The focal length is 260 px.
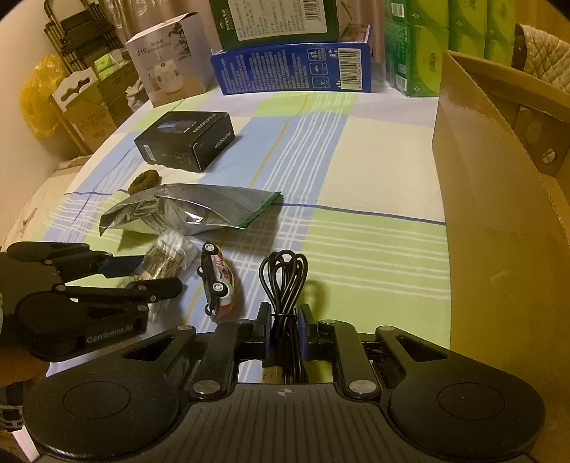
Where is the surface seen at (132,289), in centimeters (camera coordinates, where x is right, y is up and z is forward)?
(-10.3, -2.9, 16.1)

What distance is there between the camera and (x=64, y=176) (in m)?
1.052

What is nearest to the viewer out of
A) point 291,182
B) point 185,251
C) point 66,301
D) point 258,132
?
point 66,301

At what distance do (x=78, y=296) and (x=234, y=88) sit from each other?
447mm

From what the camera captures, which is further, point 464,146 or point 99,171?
point 99,171

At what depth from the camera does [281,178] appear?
0.281m

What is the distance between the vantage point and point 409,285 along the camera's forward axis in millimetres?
190

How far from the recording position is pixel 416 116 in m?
0.317

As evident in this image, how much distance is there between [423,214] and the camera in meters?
0.224

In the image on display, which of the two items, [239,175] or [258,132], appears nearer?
[239,175]

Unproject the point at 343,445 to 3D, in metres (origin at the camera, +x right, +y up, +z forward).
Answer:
(0.011, -0.037, 0.039)

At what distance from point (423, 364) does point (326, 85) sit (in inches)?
17.45

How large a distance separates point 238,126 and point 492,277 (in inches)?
14.34

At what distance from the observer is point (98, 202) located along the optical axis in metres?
0.331

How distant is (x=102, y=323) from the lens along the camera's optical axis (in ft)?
0.388

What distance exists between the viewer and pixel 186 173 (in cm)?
31.9

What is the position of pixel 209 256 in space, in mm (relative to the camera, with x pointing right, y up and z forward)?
(-58, -7, 203)

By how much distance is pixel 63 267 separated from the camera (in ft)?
0.505

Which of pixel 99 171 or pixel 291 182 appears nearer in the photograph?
pixel 291 182

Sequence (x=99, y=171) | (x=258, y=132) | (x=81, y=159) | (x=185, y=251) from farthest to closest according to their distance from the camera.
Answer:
1. (x=81, y=159)
2. (x=99, y=171)
3. (x=258, y=132)
4. (x=185, y=251)

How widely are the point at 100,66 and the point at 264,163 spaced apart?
1419 mm

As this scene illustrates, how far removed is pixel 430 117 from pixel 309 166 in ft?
0.694

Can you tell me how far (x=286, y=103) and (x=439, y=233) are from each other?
304mm
